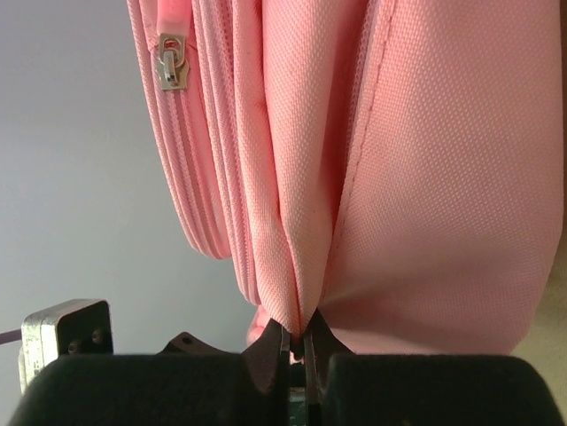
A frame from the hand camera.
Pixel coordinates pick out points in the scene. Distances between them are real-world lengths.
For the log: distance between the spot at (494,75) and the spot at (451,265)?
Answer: 2.1 inches
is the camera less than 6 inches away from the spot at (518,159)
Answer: Yes
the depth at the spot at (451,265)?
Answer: 4.4 inches
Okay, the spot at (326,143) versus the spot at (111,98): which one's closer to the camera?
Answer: The spot at (326,143)
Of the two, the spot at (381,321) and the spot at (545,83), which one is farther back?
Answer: The spot at (381,321)
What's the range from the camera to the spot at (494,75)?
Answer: 3.5 inches
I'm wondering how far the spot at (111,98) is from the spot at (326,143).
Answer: 24.5 inches
